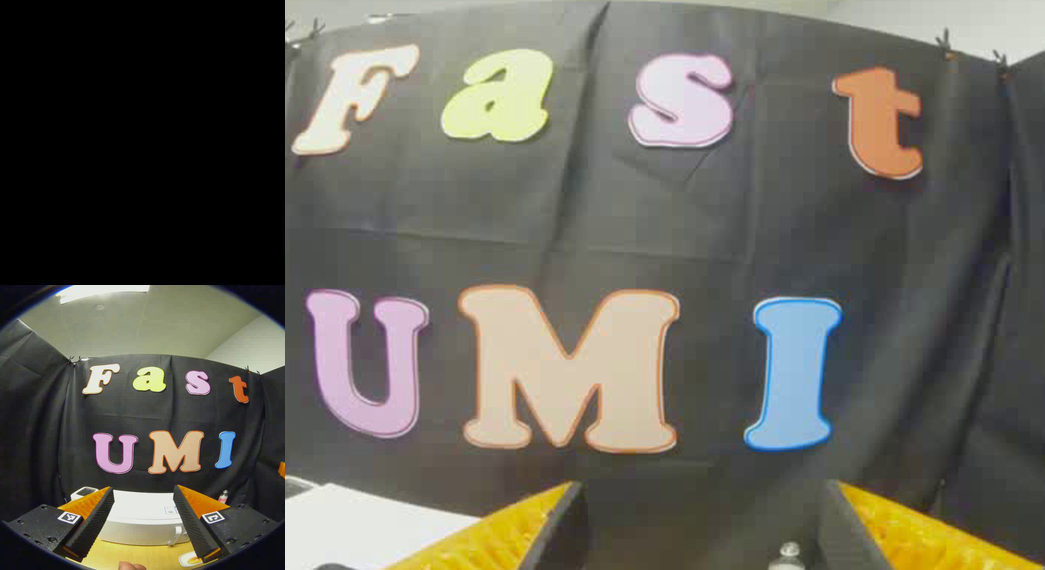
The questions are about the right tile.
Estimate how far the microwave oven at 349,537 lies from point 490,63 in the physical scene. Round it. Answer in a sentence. The estimated distance from the microwave oven at 349,537 to point 490,63 is 100 centimeters.
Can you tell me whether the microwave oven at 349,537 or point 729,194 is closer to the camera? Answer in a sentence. In this photo, of the microwave oven at 349,537 and point 729,194, the one closer to the camera is the microwave oven at 349,537.
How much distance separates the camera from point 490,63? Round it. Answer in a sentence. The camera depth at point 490,63 is 83 centimeters.
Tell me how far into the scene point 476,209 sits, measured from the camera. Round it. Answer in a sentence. The depth of point 476,209 is 80 centimeters.
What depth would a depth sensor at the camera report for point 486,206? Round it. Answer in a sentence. Point 486,206 lies at roughly 80 centimeters from the camera.
